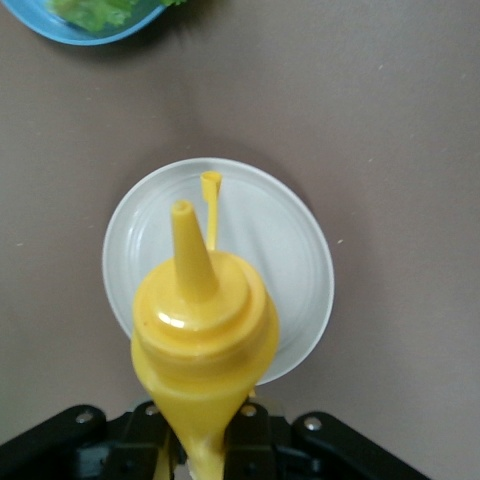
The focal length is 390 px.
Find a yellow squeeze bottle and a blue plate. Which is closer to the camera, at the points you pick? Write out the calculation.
Yellow squeeze bottle: pixel (205, 317), depth: about 9.9 cm
Blue plate: pixel (34, 20), depth: about 31.7 cm
Comparison: 9.9 < 31.7
Closer: yellow squeeze bottle
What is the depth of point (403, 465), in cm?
9.3
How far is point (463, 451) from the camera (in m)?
0.321
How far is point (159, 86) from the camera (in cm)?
32.5
